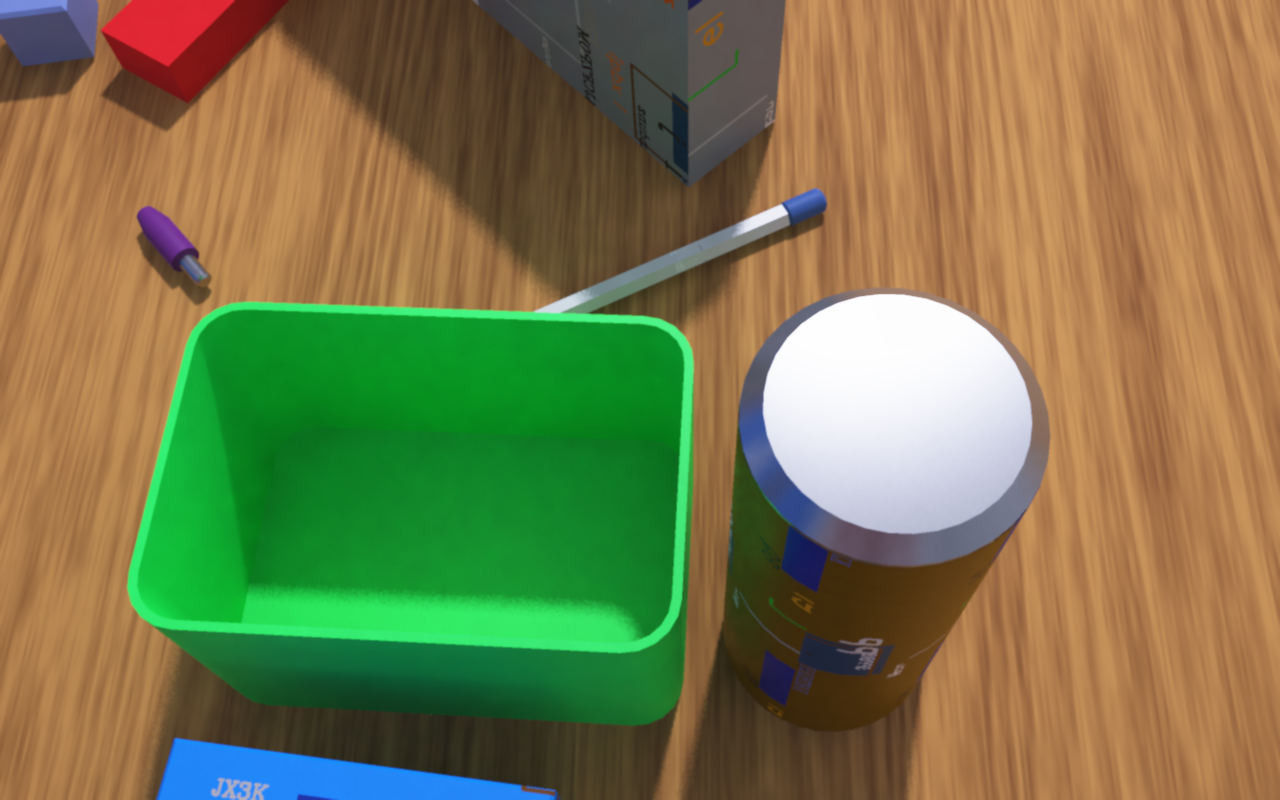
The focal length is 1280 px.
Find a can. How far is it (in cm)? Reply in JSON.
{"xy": [871, 497], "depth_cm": 20.9}
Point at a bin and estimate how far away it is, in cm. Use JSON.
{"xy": [427, 510], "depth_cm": 35.3}
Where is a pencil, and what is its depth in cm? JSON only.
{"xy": [692, 254], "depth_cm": 38.2}
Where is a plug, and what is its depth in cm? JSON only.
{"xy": [173, 245], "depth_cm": 38.8}
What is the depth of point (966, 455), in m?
0.21
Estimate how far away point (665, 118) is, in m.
0.38
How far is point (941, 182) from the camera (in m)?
0.40
